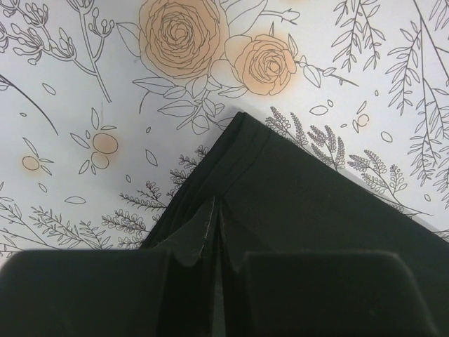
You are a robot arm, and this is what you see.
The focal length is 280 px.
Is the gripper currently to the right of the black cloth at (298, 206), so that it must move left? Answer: no
